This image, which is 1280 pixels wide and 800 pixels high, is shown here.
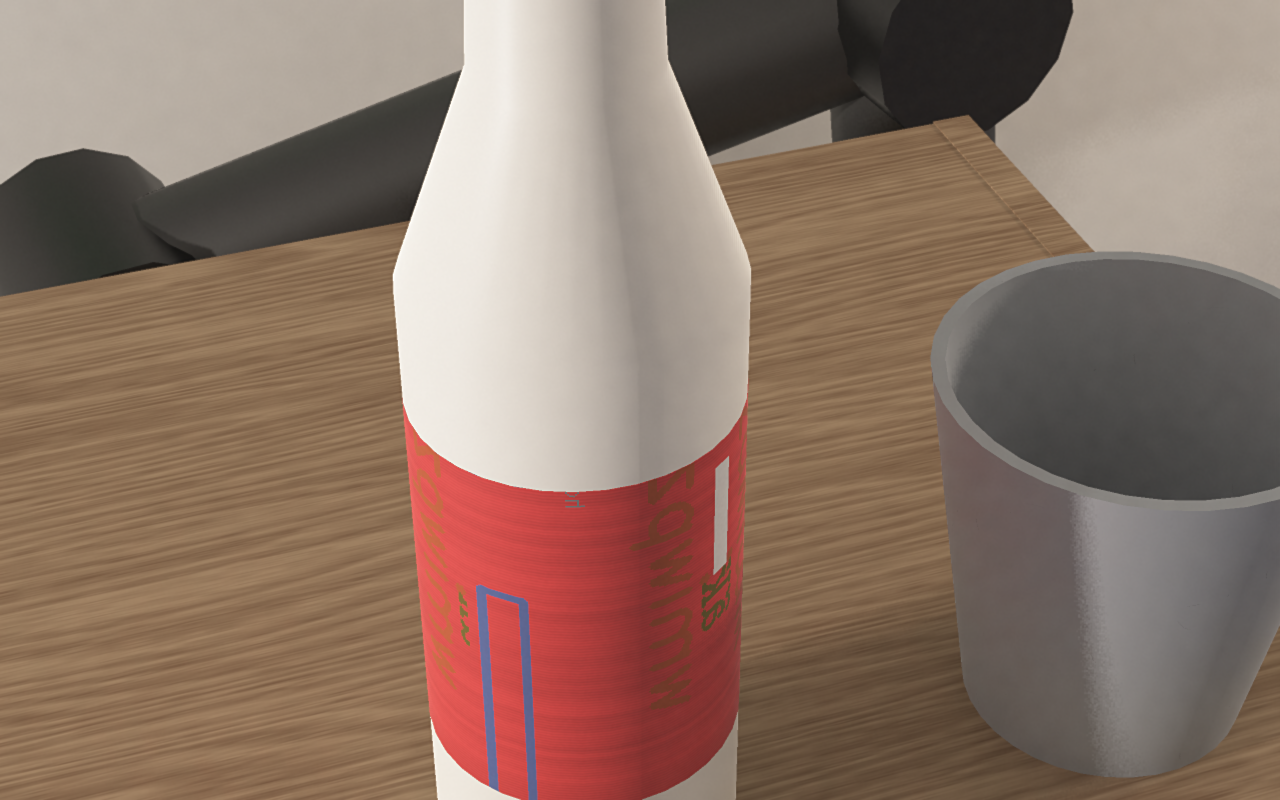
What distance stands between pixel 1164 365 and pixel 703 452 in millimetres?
153

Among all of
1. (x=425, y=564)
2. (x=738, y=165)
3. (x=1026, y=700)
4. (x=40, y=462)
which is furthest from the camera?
(x=738, y=165)

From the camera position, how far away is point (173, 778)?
470mm

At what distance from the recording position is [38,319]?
1.985 ft

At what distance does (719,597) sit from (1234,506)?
0.10 meters

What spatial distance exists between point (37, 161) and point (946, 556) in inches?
16.11

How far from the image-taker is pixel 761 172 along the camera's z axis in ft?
2.18

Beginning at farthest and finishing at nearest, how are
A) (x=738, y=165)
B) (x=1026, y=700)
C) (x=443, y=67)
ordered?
(x=443, y=67) > (x=738, y=165) > (x=1026, y=700)

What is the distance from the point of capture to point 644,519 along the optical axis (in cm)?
37.1

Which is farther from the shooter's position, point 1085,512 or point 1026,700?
point 1026,700

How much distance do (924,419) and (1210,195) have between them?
25.98 inches

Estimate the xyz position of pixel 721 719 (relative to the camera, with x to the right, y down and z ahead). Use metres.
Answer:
(0.015, 0.060, 0.416)

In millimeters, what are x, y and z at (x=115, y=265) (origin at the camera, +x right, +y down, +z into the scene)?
(-173, -44, 738)

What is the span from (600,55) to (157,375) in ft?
0.93

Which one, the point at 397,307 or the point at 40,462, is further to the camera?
the point at 40,462

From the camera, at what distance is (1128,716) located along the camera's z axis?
0.45 metres

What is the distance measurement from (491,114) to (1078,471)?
20.6 centimetres

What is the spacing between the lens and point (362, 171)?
75.2cm

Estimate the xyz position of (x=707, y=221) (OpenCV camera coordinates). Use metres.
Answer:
(0.011, -0.029, 0.357)

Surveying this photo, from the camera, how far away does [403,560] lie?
0.53 metres

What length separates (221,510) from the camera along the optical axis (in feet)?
1.77

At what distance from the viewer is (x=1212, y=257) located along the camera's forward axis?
120.3cm

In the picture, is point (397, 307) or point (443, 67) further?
point (443, 67)
